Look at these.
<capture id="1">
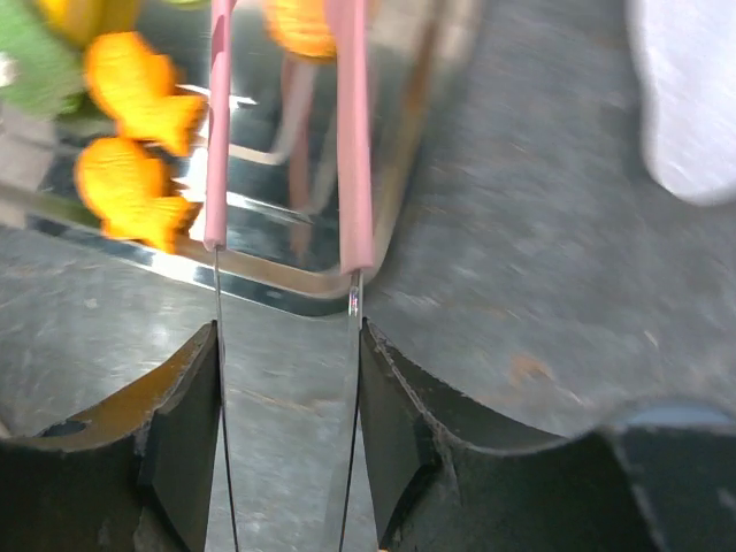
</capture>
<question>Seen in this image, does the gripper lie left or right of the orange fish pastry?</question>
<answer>Right.</answer>
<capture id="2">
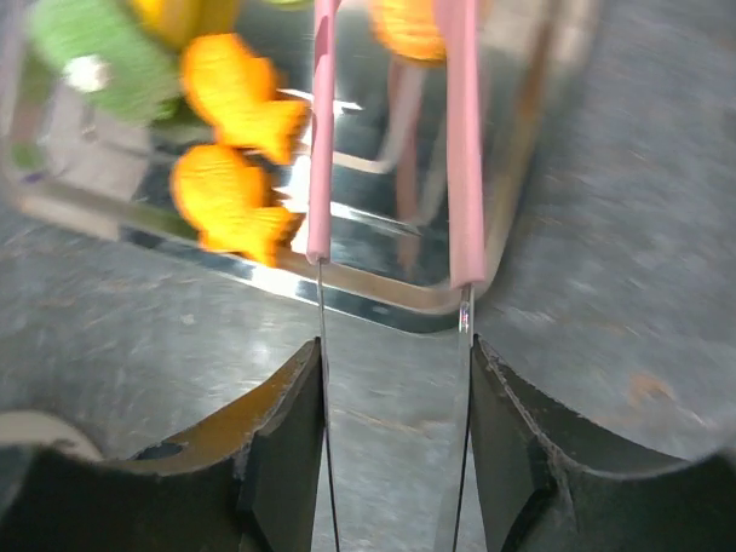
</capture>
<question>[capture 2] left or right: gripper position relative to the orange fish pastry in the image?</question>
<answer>Right.</answer>
